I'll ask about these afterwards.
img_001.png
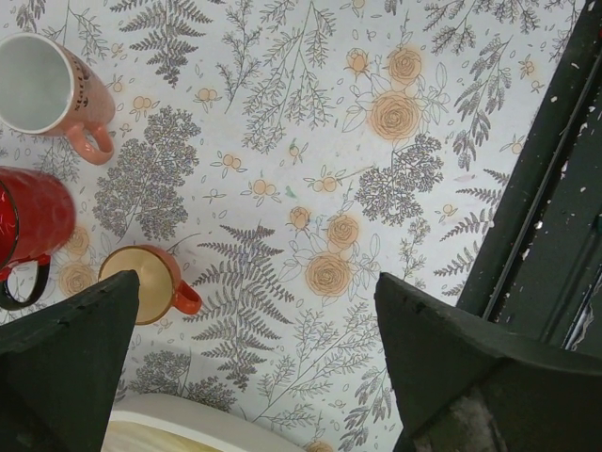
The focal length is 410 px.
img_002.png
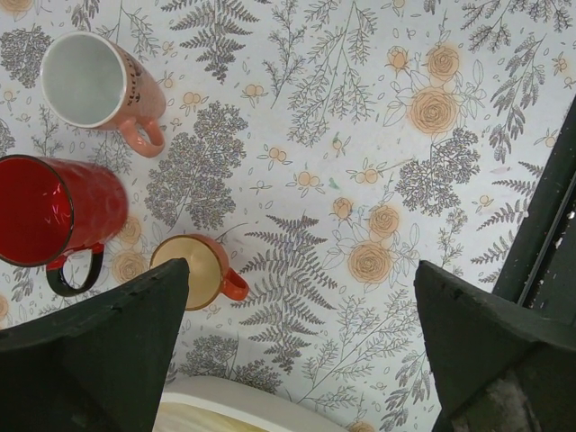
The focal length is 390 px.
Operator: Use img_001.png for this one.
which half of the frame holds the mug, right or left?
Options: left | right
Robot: left
